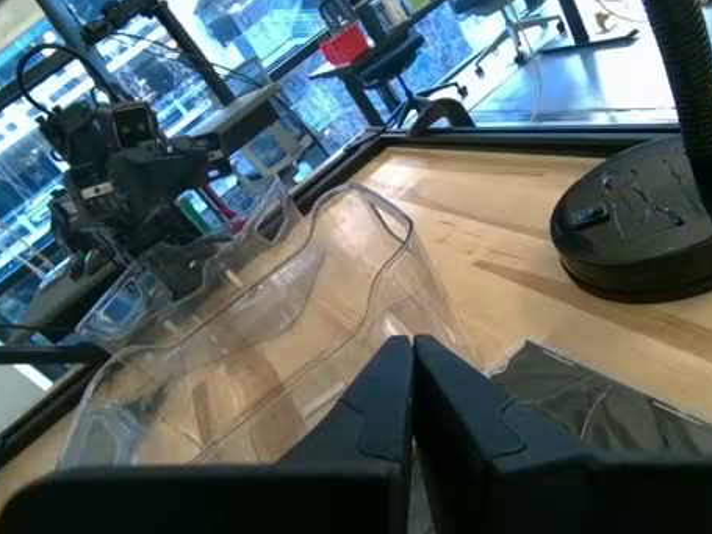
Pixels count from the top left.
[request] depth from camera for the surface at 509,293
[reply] approx. 34.4 centimetres
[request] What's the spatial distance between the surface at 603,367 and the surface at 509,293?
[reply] approx. 9.6 centimetres
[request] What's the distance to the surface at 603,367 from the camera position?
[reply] approx. 25.6 centimetres
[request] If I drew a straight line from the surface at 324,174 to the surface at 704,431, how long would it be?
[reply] approx. 66.6 centimetres
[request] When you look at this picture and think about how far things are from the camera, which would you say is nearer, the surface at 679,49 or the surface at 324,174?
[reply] the surface at 679,49
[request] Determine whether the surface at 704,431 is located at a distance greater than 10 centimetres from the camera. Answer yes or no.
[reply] yes
